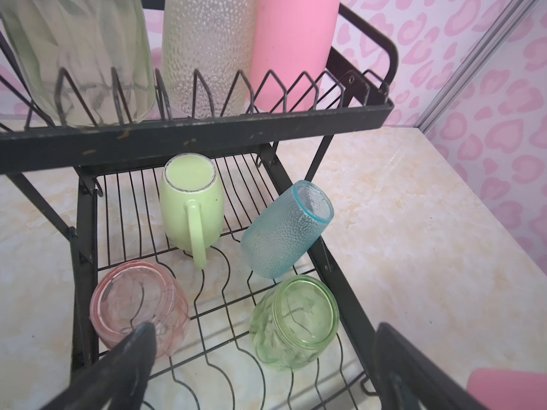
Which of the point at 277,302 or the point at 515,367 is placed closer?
the point at 277,302

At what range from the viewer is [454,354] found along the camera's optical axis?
0.34 metres

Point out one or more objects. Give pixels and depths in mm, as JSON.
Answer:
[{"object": "pale green mug", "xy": [191, 209], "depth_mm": 241}, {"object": "raised basket", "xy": [191, 124], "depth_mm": 117}, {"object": "pink-orange cup", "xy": [137, 305], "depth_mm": 187}, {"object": "leaning teal cup", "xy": [283, 231], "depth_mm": 265}]

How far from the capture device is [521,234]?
21.99 inches

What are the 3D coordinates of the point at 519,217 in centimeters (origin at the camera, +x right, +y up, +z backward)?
(56.7, -2.7, -56.2)

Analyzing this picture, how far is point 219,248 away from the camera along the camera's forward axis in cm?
33.0

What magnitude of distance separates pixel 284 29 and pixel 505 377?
11.27 inches

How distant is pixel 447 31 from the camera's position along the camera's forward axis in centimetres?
53.7

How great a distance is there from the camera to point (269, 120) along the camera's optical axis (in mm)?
137

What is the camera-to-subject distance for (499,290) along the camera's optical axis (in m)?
0.43

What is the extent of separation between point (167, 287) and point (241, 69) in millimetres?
182

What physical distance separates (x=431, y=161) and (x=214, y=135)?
0.67m

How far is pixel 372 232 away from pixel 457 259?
16.7 centimetres

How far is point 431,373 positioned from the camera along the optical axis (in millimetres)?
68

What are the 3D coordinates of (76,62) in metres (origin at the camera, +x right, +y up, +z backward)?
(-0.112, 0.076, -0.125)

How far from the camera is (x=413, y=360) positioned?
0.240ft

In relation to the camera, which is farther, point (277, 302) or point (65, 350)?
point (65, 350)

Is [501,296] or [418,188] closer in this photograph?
[501,296]
